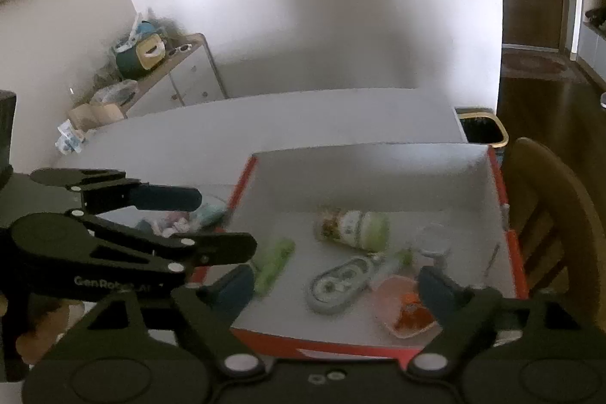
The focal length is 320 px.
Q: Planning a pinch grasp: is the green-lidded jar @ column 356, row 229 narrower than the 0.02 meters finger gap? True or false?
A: False.
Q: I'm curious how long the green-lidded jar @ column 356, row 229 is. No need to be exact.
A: I'd say 0.08 meters.
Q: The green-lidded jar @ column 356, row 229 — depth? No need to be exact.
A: Depth: 0.33 meters.
